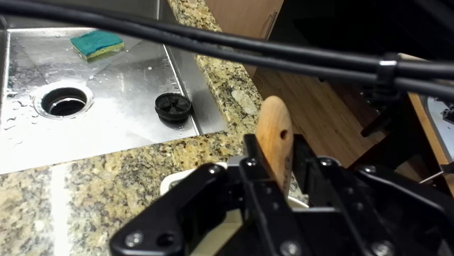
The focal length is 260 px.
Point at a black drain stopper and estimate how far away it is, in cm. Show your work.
Location: (172, 104)
Opposite edges: (155, 107), (191, 107)
Size in pixels = 191 - 155 = 36 px
Real size ≈ 8.4 cm
Depth = focal length · real size / size in pixels = 260 · 8.4 / 36 = 60.7 cm
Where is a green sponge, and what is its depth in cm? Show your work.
Location: (100, 42)
Opposite edges: (76, 49), (118, 36)
Size in pixels = √((118 - 76)² + (49 - 36)²) = 44 px
Real size ≈ 11.3 cm
Depth = focal length · real size / size in pixels = 260 · 11.3 / 44 = 66.8 cm
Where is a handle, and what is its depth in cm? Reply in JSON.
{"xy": [275, 130], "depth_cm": 15.5}
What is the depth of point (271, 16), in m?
1.26
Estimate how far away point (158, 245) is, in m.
0.08
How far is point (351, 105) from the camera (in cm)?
193.8
